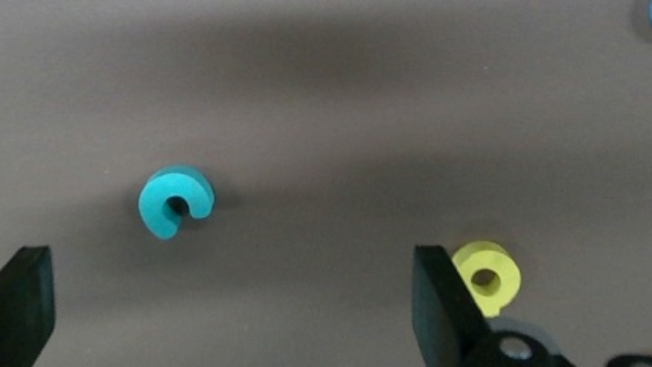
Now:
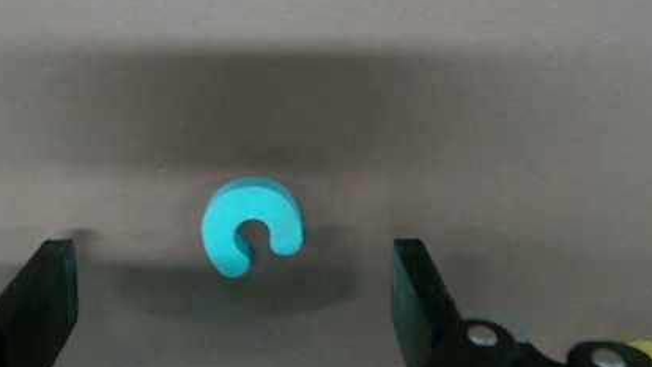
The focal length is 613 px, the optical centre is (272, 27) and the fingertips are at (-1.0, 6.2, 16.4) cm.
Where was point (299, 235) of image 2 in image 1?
[209, 203]
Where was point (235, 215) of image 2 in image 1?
[163, 194]
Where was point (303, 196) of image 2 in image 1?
[210, 174]
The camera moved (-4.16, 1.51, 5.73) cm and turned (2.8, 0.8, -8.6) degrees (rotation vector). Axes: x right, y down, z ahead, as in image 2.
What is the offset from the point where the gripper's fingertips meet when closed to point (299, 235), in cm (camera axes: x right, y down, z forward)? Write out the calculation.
Match in image 1: (209, 203)
Lens distortion: small
Corrected for the turn = (209, 203) rotated by (-2.8, -0.8, 8.6) degrees = (171, 224)
Shift in x = 171 - 299 = -128 px
Pixels from centre = 171 - 272 = -101 px
Depth = (focal length * move right - pixels from centre * move ahead) / shift = (613 * (-4.16) - (-101) * 5.73) / (-128) = (-2550.08 - (-578.73)) / (-128) = -1971.35 / (-128) = 15.4 cm
Right of the camera = (x - centre x) * depth / focal length = (299 - 272) * 15.4 / 613 = 0.7 cm
Down from the camera = (y - centre y) * depth / focal length = (235 - 27) * 15.4 / 613 = 5.2 cm
Offset = (right, down, depth) - fingertips = (0.7, 5.2, 15.4) - (-1.0, 6.2, 16.4) = (1.7, -1.0, -1.0) cm
Between the fingers? maybe
